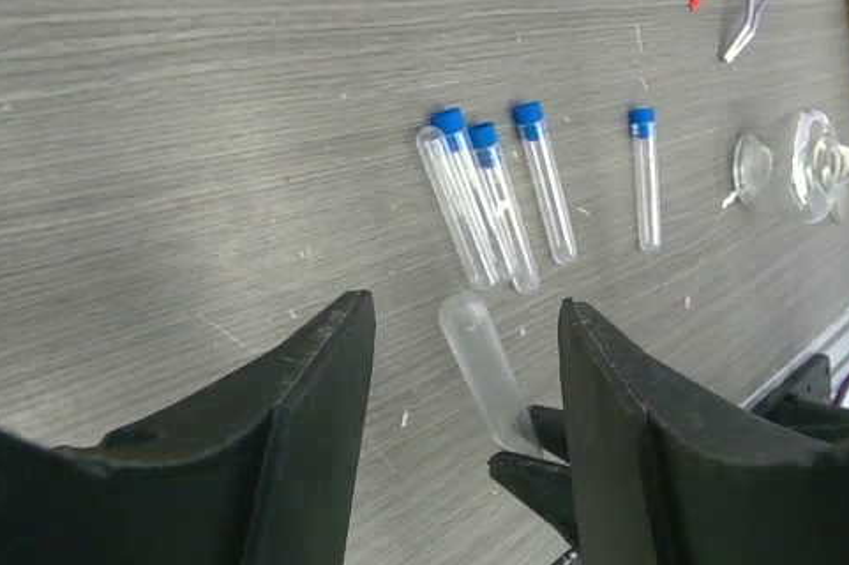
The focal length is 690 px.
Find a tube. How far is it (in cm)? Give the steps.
Pixel: (530, 115)
Opposite edges: (525, 103), (566, 264)
Size in pixels = √((566 − 525)² + (264 − 103)²) = 166 px
Physical size ≈ 8.7 cm
Depth = focal length × physical size / size in pixels = 690 × 8.7 / 166 = 36.2 cm
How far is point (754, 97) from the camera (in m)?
0.512
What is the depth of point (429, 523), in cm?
30.4
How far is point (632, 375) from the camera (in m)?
0.097
